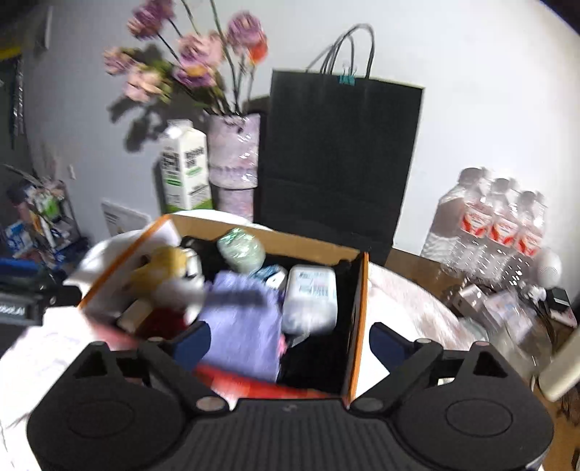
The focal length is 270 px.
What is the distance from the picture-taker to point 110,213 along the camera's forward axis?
3.428 ft

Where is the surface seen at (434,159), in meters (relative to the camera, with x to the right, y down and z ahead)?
(0.260, -0.185, 0.417)

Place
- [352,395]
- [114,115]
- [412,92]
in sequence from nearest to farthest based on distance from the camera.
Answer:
[352,395], [412,92], [114,115]

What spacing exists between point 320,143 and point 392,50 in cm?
22.7

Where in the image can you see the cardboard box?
[357, 290]

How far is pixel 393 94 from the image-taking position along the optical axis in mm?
309

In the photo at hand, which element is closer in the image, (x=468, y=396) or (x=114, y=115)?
(x=468, y=396)

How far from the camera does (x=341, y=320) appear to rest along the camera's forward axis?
1.060 ft

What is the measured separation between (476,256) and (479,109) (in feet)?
0.952

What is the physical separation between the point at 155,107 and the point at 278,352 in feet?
2.484

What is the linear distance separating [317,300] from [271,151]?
277 millimetres

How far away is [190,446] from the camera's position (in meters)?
0.040

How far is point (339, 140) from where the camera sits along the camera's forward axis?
389 millimetres

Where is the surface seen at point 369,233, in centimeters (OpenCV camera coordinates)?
(13.0, -4.6, 44.1)

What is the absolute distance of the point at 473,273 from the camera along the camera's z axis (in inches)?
18.85

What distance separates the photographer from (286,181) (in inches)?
18.21

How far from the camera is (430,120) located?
1.250ft

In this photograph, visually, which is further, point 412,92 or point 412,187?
point 412,187
